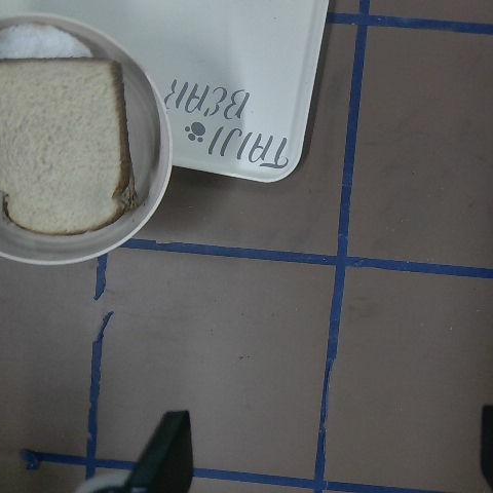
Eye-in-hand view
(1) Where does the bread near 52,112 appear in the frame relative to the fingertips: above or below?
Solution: Above.
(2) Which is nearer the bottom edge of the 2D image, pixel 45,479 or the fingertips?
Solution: Pixel 45,479.
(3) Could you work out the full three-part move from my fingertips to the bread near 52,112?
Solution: 20.9 cm left; 14.0 cm up; 23.9 cm forward.
